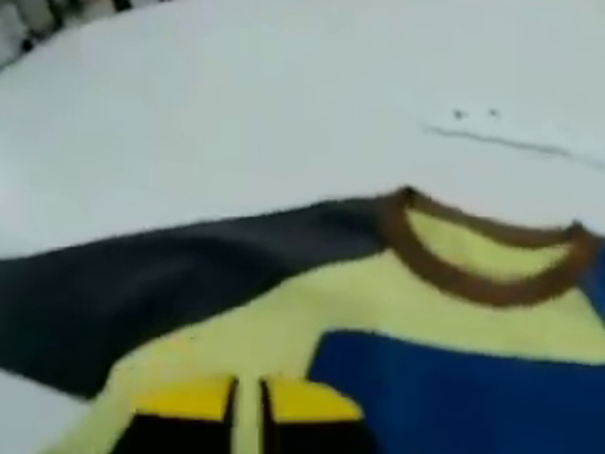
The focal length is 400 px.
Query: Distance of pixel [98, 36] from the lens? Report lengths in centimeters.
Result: 97.2 cm
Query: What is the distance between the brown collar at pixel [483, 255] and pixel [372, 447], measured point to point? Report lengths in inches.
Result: 6.5 in
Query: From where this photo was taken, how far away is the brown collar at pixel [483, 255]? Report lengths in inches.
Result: 8.4 in
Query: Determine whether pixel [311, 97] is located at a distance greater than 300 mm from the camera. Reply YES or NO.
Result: YES
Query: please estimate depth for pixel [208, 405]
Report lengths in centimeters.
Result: 8.8 cm
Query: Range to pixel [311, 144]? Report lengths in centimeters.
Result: 33.3 cm
